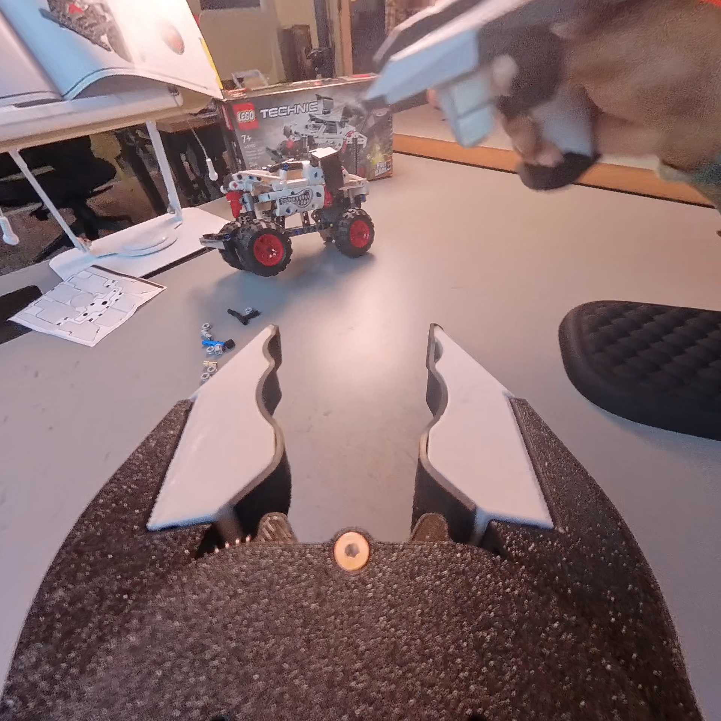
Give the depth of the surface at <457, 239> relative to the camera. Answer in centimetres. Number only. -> 40.6
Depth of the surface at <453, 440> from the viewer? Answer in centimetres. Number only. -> 7.8
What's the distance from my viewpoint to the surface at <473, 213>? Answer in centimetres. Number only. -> 45.8
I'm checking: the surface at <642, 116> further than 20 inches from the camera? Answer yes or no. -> No
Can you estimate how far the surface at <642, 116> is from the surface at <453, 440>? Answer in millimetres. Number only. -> 228
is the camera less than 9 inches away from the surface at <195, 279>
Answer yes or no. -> No
